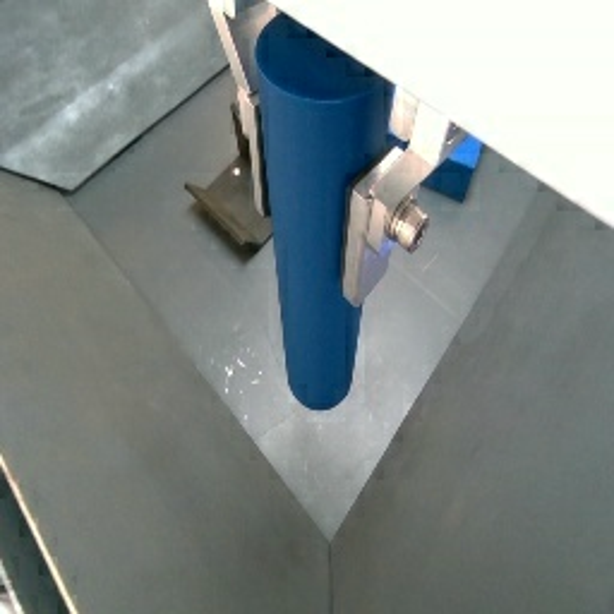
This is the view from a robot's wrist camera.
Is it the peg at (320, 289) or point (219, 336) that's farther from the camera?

point (219, 336)

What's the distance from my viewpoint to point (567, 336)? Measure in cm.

33.0

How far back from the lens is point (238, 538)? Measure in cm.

31.2

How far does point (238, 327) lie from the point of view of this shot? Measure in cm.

46.6

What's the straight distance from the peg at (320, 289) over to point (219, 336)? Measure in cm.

33.4

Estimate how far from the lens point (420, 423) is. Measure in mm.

383

